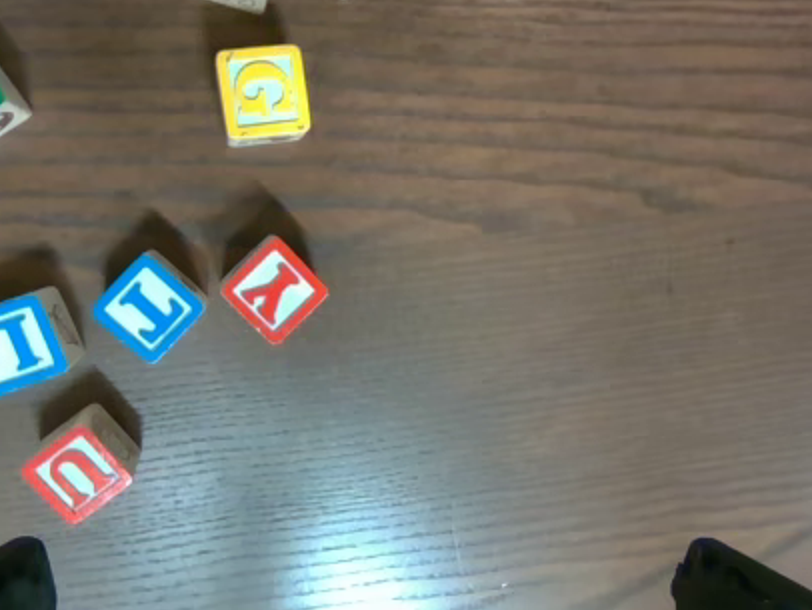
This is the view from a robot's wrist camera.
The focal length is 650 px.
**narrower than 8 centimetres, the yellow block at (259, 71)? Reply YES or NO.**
YES

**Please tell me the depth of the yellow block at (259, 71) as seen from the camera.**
22.9 centimetres

